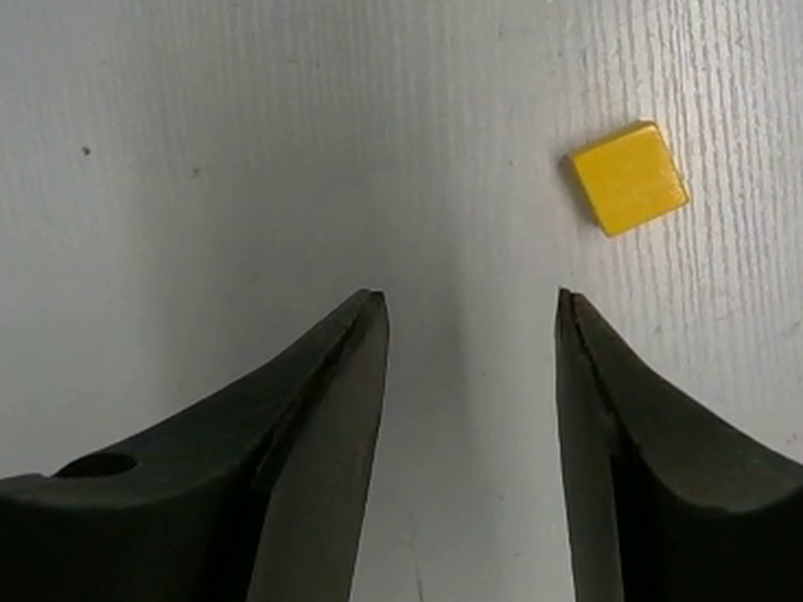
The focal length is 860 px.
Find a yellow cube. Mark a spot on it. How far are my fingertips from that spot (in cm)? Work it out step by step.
Where the fingertips would meet: at (469, 314), depth: about 14.9 cm
Yellow cube: at (629, 180), depth: about 23.4 cm
Forward = object depth - fingertip depth = 23.4 - 14.9 = 8.5 cm
Right of the fingertips: about 4.0 cm
Down from the fingertips: about -2.7 cm
Straight-line distance = sqrt(forward^2 + right^2 + down^2) = sqrt(8.5^2 + 4.0^2 + (-2.7)^2) = 9.8 cm
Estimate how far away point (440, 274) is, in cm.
26.1
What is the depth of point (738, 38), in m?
0.253
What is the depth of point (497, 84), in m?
0.255
